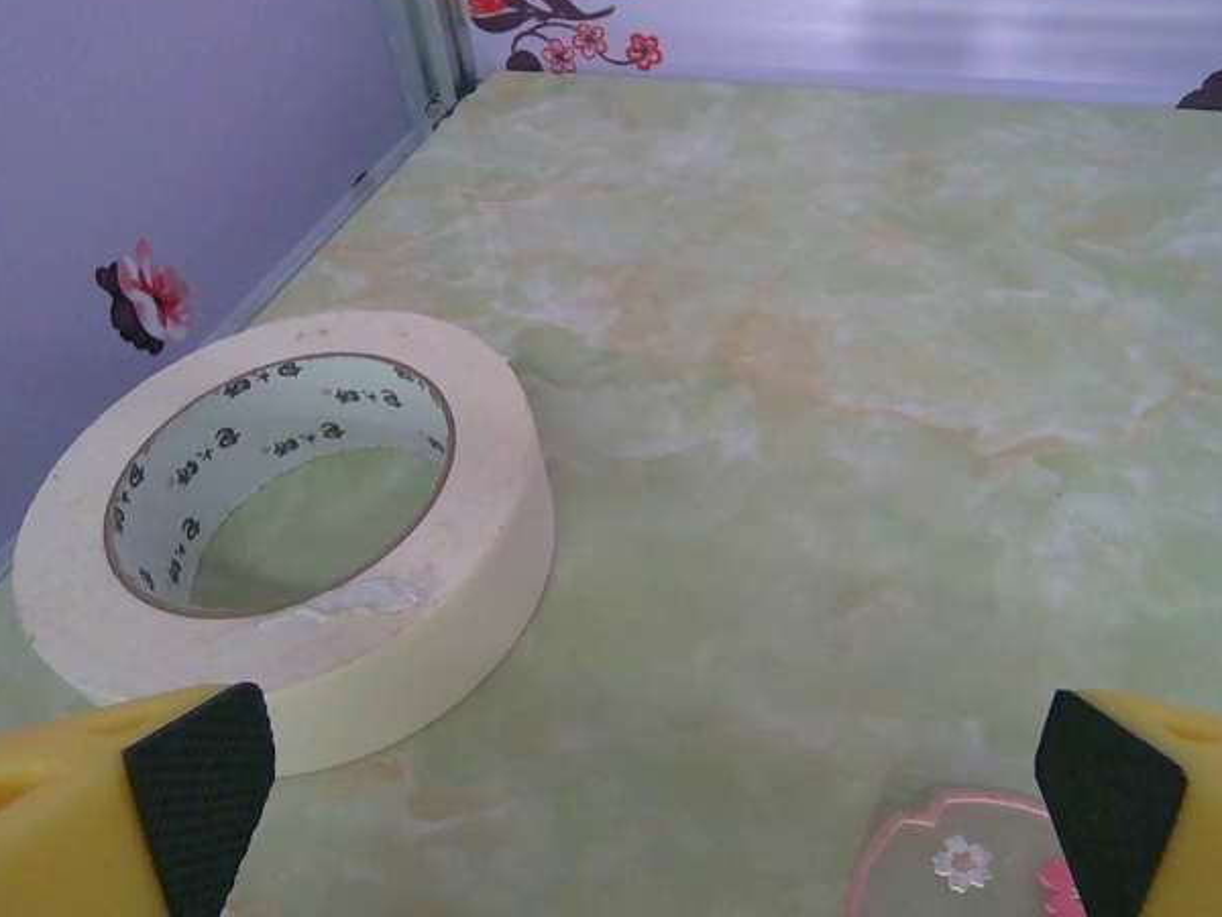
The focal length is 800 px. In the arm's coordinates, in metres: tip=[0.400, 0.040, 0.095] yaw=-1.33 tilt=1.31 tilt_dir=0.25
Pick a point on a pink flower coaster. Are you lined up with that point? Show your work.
Pink flower coaster: pixel (968, 858)
Spot straight below the gripper: (674, 888)
Offset right in the image ~ 0.056 m
Offset up in the image ~ 0.004 m
Image right, in the arm's axes = (cos(yaw), sin(yaw)) = (cos(-1.33), sin(-1.33)) = (0.238, -0.971)
Image up, in the arm's axes = (-sin(yaw), cos(yaw)) = (0.971, 0.238)
Move = offset right * image right + offset up * image up = 0.056 * (0.238, -0.971) + 0.004 * (0.971, 0.238) = (0.017, -0.053) m
Target = tip + move = (0.400, 0.040) + (0.017, -0.053) = (0.417, -0.013) m
Length of the move = sqrt(0.017**2 + (-0.053)**2) = 0.056 m
Lined up (within 0.02 m)? 0.056 >= 0.02, so no
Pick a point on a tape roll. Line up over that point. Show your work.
Tape roll: pixel (502, 492)
Spot straight below the gripper: (674, 888)
Offset right in the image ~ -0.036 m
Offset up in the image ~ 0.068 m
Image right, in the arm's axes = (cos(yaw), sin(yaw)) = (cos(-1.33), sin(-1.33)) = (0.238, -0.971)
Image up, in the arm's axes = (-sin(yaw), cos(yaw)) = (0.971, 0.238)
Move = offset right * image right + offset up * image up = -0.036 * (0.238, -0.971) + 0.068 * (0.971, 0.238) = (0.057, 0.051) m
Target = tip + move = (0.400, 0.040) + (0.057, 0.051) = (0.457, 0.091) m
Length of the move = sqrt(0.057**2 + 0.051**2) = 0.076 m
Lined up to begin with (within 0.02 m)? 0.076 >= 0.02, so no
